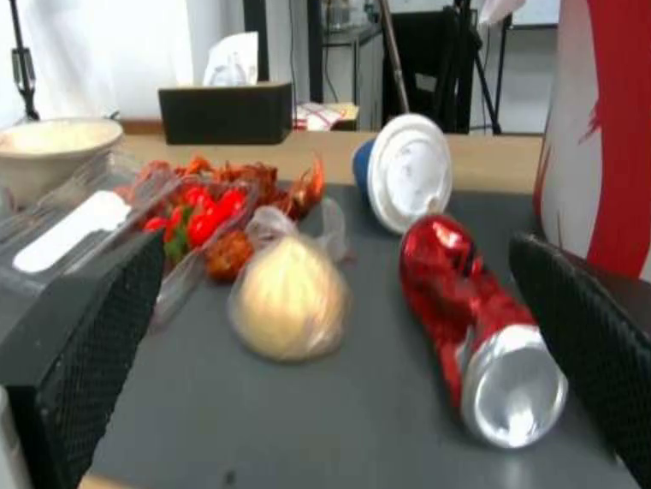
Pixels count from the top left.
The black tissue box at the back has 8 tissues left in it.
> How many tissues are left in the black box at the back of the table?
8 tissues
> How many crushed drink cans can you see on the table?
Just one
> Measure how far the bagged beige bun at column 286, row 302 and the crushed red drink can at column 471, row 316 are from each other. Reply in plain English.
The real-world distance between the bagged beige bun at column 286, row 302 and the crushed red drink can at column 471, row 316 is approximately 12.7 cm.
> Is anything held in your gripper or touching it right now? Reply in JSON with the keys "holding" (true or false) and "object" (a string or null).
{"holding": false, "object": null}
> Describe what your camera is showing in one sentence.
Two dark gripper fingers frame a dark grey tabletop holding a crushed red can, a pale round item in a clear plastic bag, a white-lidded cup on its side, and clear plastic containers with red and orange food-like items, with a bowl and a black tissue box behind.
